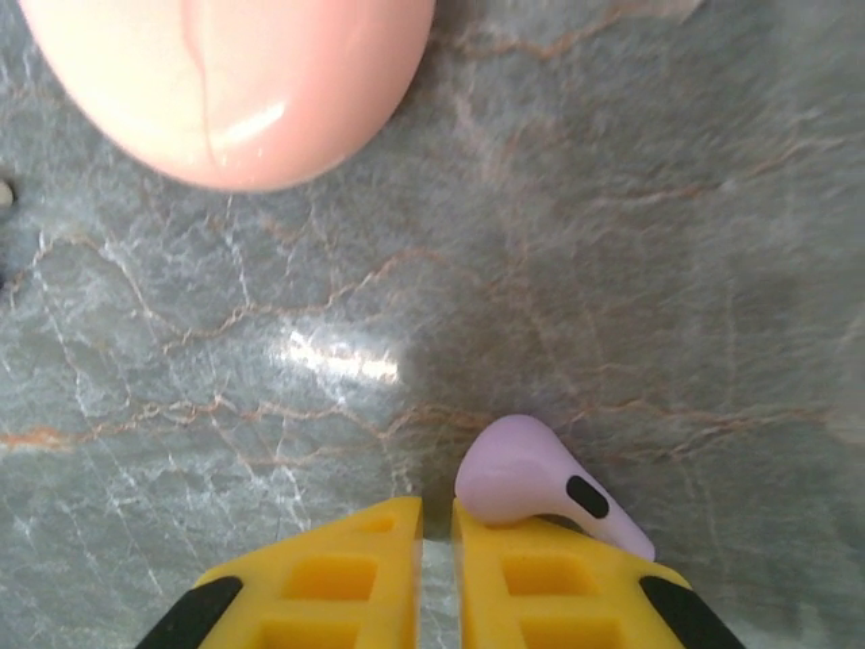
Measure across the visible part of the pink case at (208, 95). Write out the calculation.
Real span: about 4.0 cm
Edge pixels: (68, 95), (403, 95)
Apparent span = 403 - 68 = 335 px
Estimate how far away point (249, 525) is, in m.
0.110
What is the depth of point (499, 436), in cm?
7.7
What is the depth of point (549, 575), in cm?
7.1
